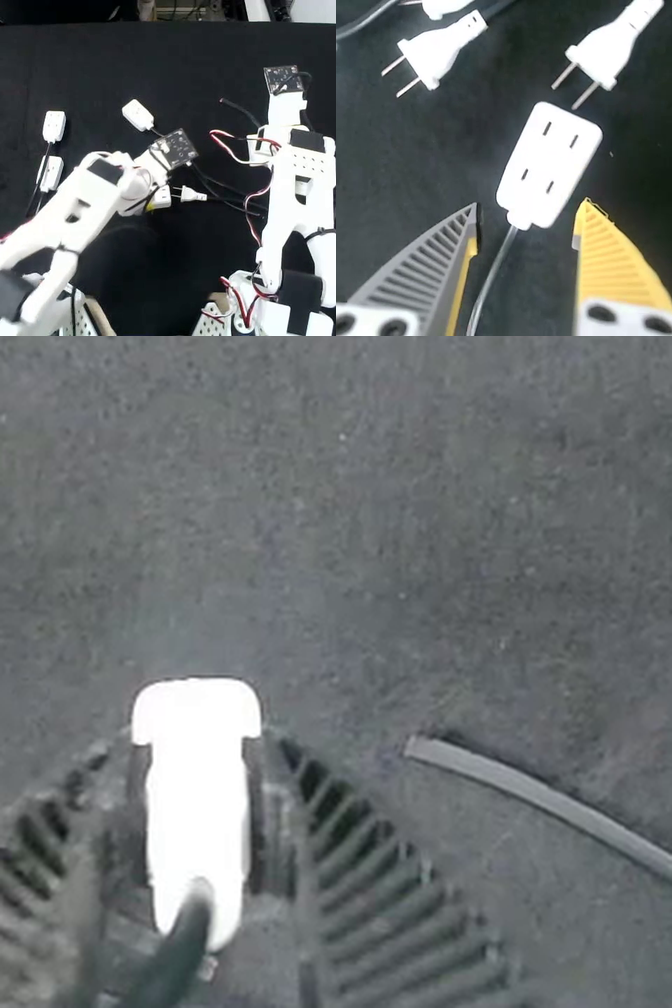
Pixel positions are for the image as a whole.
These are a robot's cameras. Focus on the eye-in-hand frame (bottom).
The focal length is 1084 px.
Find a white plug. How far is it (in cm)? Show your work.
Location: (197, 795)
Edge pixels: (147, 816), (249, 816)
Size in pixels = 249 − 147 = 102 px
Actual size ≈ 1.1 cm
Depth = focal length × actual size ÷ size in pixels = 1084 × 1.1 ÷ 102 = 11.7 cm
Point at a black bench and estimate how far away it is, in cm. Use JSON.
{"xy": [520, 380], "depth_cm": 19.3}
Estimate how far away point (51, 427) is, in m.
0.186
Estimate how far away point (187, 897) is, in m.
0.115
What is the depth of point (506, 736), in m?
0.196
